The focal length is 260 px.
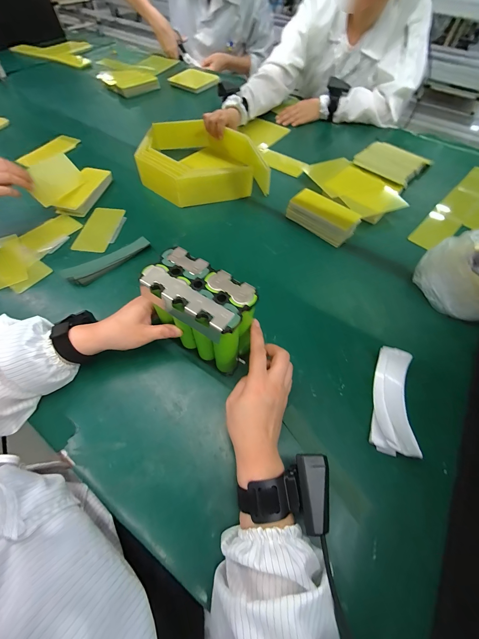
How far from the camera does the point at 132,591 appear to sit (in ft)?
0.73

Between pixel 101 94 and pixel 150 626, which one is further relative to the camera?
pixel 101 94

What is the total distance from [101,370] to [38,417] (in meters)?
0.10

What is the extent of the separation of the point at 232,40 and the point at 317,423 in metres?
1.63

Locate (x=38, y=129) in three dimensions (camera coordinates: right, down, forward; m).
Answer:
(-0.613, -0.578, 0.781)

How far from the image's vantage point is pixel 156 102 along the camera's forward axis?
95.4 centimetres

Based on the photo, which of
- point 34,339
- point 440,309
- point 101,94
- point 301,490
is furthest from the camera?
point 101,94

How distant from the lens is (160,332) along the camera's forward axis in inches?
14.10

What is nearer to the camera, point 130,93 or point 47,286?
point 47,286

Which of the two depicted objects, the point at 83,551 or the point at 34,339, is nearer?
the point at 83,551

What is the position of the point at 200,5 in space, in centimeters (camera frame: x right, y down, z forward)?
(-16.8, -136.7, 111.6)

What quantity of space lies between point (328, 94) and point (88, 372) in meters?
1.09

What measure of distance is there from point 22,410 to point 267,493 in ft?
1.10

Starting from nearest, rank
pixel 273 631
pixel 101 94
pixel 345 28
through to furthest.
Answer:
pixel 273 631, pixel 345 28, pixel 101 94

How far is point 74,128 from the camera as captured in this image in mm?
787

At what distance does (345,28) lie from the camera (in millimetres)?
773

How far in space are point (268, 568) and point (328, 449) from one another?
6.22 inches

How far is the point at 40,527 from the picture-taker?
22.5 centimetres

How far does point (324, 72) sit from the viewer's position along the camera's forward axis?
86.1cm

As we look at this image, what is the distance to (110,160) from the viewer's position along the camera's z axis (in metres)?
0.73

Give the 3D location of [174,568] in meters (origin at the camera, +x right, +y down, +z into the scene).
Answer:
(-0.070, 0.269, 0.277)

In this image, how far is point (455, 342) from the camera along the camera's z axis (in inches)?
17.60

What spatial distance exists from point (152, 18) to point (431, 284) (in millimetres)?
1614
